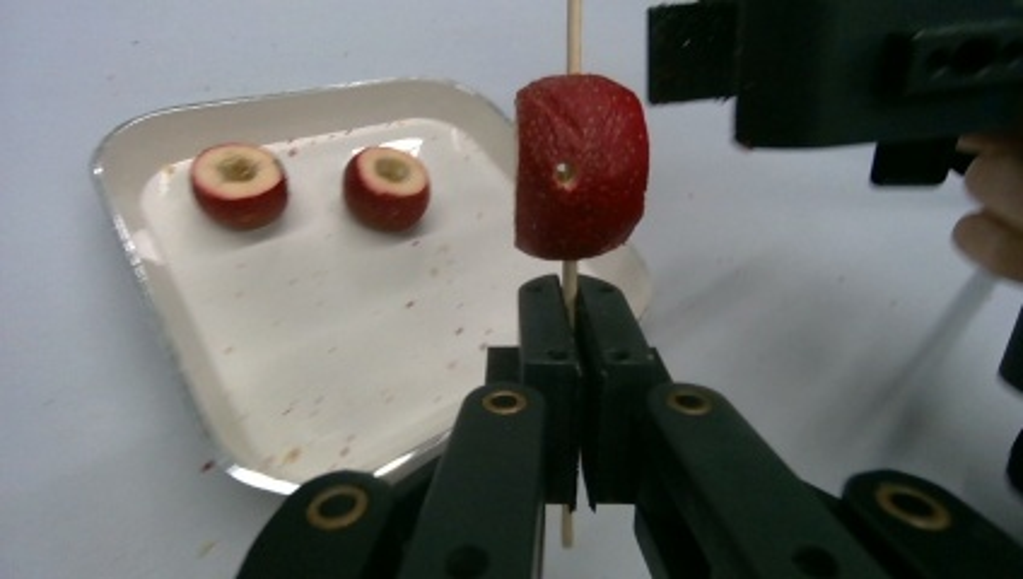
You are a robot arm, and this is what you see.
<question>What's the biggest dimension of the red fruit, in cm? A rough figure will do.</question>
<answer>3 cm.</answer>
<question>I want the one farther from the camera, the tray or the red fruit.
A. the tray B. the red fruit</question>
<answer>A.</answer>
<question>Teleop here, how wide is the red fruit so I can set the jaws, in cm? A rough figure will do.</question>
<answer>2 cm.</answer>
